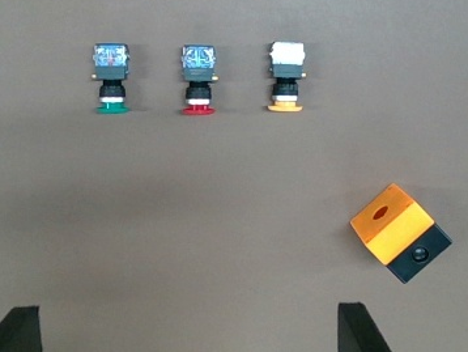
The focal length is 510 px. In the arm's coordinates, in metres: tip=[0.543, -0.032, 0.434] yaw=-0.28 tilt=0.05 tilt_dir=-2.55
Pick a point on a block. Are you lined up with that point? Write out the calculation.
Block: at (395, 228)
Spot straight below the gripper: (222, 121)
Offset right in the image ≈ 0.187 m
Offset up in the image ≈ -0.108 m
Image right, in the arm's axes = (cos(yaw), sin(yaw)) = (cos(-0.28), sin(-0.28)) = (0.961, -0.276)
Image up, in the arm's axes = (-sin(yaw), cos(yaw)) = (0.276, 0.961)
Move = offset right × image right + offset up × image up = 0.187 × (0.961, -0.276) + (-0.108) × (0.276, 0.961) = (0.150, -0.155) m
Target = tip + move = (0.543, -0.032) + (0.150, -0.155) = (0.693, -0.187) m
Length of the move = √(0.150² + (-0.155)²) = 0.216 m
Lined up (within 0.02 m)? 0.216 ≥ 0.02, so no
